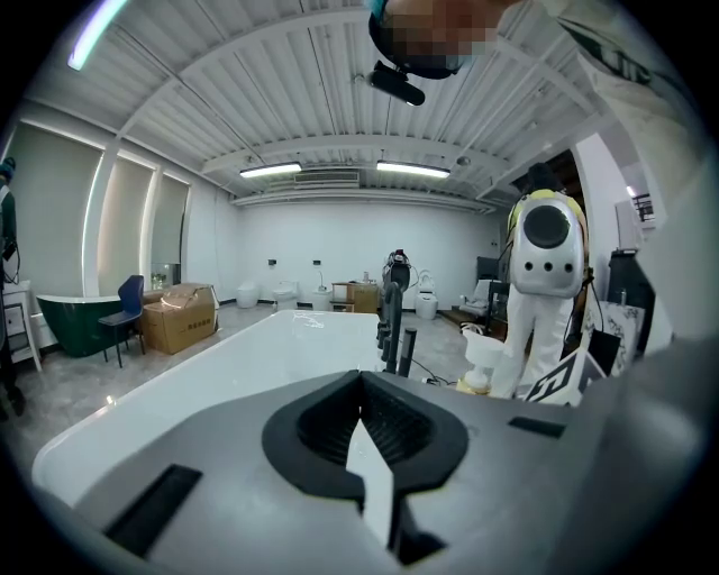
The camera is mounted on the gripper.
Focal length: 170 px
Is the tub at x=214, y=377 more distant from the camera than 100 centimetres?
no
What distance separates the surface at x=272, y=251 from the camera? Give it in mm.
3956 millimetres
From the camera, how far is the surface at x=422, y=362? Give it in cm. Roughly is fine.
173 centimetres
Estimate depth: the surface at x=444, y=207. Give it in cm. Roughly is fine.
366 centimetres
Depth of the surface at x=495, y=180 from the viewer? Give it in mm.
2402 millimetres
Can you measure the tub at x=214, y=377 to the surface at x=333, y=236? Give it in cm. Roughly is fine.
373 centimetres
